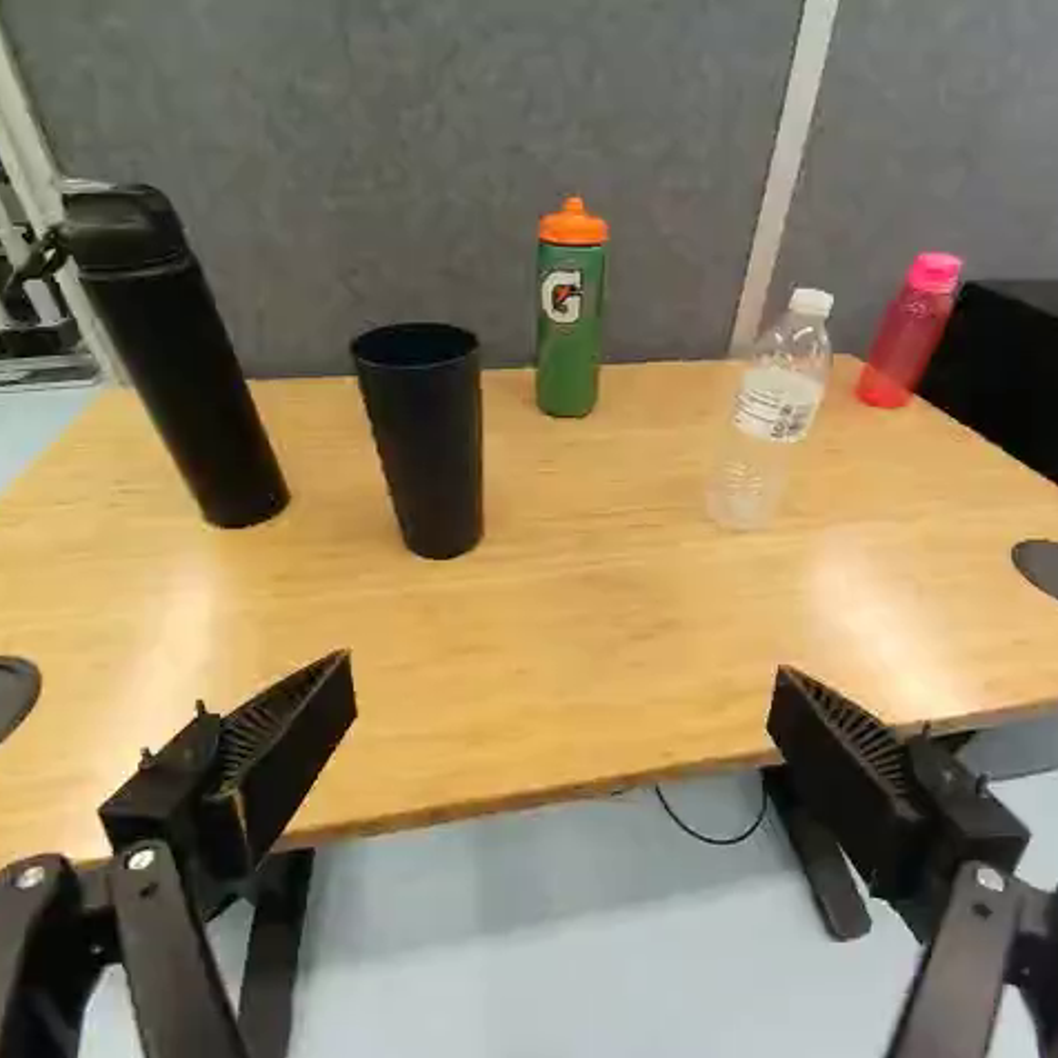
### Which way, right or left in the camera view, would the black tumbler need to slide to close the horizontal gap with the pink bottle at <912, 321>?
right

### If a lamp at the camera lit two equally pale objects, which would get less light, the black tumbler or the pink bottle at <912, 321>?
the pink bottle

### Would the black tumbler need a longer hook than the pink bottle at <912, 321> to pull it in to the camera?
no

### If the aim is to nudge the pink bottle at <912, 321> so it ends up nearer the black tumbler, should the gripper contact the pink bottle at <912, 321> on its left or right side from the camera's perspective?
right

